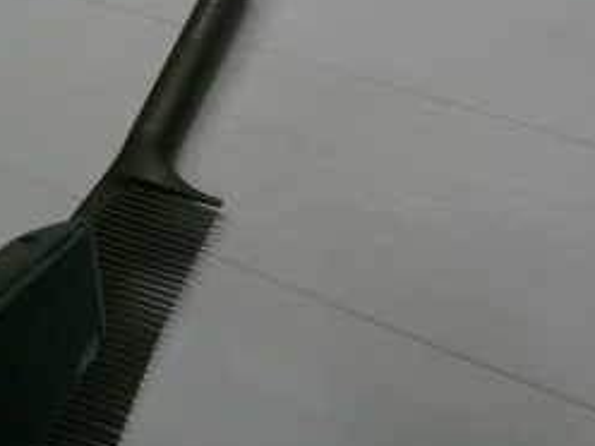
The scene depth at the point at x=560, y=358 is 16 cm.
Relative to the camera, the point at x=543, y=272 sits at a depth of 17 cm.
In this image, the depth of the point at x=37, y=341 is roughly 7 cm.
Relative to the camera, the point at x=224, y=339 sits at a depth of 17 cm.
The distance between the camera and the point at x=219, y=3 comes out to 21 cm.
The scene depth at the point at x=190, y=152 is 21 cm.
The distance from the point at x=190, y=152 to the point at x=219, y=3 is 6 cm.
